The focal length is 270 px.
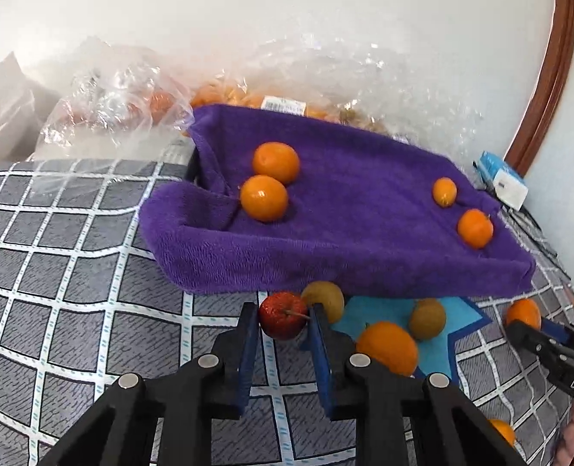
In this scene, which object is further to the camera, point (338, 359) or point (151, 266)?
point (151, 266)

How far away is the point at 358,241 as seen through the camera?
7.57 inches

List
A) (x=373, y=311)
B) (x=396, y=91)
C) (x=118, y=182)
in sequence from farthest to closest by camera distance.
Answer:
(x=396, y=91), (x=118, y=182), (x=373, y=311)

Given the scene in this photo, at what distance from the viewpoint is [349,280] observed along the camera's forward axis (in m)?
0.146

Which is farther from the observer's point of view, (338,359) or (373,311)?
(373,311)

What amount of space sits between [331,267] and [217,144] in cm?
15.4

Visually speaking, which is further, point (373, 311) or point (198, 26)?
point (198, 26)

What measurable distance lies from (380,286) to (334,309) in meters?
0.049

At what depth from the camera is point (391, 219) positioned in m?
0.226

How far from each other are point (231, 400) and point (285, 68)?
0.389 metres

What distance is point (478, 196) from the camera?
26.7 centimetres

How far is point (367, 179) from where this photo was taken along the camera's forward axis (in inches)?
10.64

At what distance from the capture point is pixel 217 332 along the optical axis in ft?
0.411

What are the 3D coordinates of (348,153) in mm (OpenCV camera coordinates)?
(73, -94, 299)

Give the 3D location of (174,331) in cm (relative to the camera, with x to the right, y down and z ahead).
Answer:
(-5.7, 4.9, 11.8)

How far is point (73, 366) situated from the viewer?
0.278ft

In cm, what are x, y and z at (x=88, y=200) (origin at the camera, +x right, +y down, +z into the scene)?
(-15.3, -2.7, 16.1)

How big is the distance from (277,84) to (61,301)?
356 mm

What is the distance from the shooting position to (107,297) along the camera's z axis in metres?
0.116

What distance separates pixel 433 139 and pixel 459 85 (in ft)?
0.556

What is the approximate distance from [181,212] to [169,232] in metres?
0.015

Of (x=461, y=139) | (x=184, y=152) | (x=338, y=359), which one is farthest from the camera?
(x=461, y=139)

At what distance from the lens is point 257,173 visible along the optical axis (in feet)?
0.691
